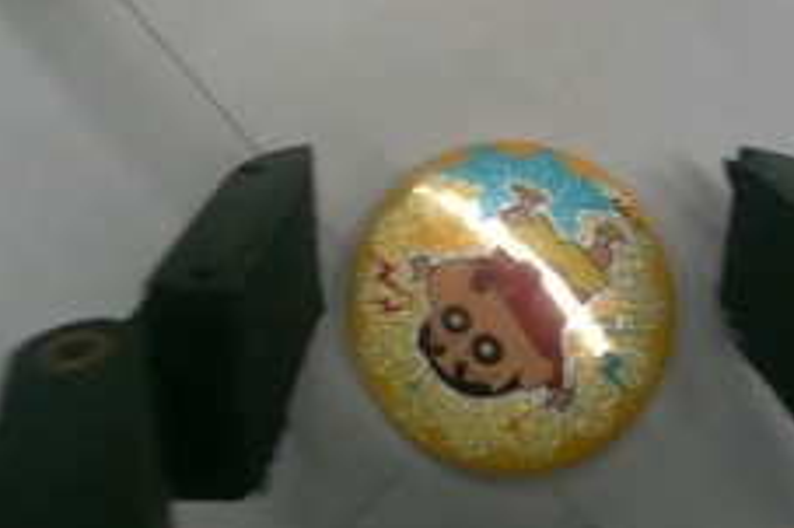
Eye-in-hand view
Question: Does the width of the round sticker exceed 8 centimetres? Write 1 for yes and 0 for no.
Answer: 0

